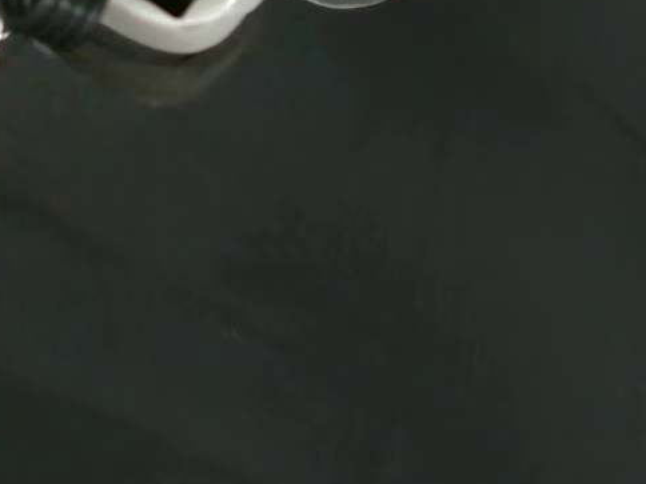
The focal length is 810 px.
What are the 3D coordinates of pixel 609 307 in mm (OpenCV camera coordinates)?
(205, 47, 584)

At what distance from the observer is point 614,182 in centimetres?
64.6

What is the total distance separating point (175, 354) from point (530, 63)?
1.292 feet

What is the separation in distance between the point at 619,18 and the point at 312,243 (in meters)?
0.46

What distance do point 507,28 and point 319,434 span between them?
0.37m

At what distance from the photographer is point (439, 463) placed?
438 millimetres

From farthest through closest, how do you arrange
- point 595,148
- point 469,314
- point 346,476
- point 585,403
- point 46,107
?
point 595,148
point 585,403
point 469,314
point 346,476
point 46,107

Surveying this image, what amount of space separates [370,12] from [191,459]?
0.31m

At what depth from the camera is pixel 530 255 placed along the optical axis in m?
0.55

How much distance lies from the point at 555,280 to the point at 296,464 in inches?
10.07

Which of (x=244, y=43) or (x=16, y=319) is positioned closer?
(x=16, y=319)

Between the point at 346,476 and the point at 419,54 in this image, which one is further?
the point at 419,54

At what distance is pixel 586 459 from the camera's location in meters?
0.51

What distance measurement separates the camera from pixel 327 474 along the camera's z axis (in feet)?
1.29

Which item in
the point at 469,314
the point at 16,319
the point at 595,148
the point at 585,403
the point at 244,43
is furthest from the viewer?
the point at 595,148

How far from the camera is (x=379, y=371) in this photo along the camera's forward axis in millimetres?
434

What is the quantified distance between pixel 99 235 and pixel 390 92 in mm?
228

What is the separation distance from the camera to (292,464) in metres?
0.38

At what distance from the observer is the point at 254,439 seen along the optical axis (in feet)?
1.23

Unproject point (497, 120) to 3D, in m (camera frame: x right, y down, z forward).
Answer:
(0.123, -0.086, 0.577)

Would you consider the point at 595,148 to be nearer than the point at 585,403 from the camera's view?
No

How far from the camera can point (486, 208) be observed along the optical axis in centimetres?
53.7

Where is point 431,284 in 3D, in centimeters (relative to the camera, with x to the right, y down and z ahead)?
(6.4, 2.5, 48.1)
